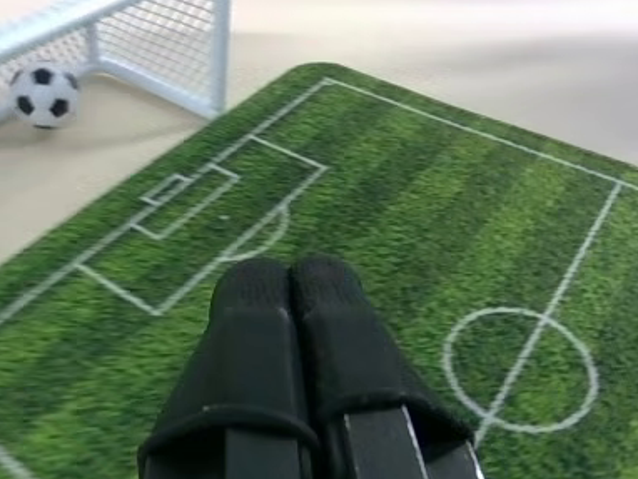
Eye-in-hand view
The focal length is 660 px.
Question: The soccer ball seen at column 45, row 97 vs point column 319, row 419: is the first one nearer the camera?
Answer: no

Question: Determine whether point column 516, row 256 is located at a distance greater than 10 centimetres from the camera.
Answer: yes

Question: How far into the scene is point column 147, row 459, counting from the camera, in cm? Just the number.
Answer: 6

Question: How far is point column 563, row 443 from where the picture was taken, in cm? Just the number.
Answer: 14

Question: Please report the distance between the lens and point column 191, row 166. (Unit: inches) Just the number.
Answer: 8

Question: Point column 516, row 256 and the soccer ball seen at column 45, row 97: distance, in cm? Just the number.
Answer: 16

